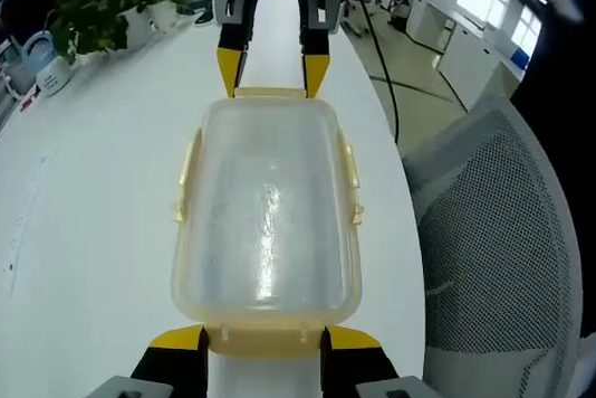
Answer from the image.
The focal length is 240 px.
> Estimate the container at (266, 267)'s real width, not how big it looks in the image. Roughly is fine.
The physical width of the container at (266, 267) comes out to 0.11m.
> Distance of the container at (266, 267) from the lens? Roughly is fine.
The depth of the container at (266, 267) is 0.14m.
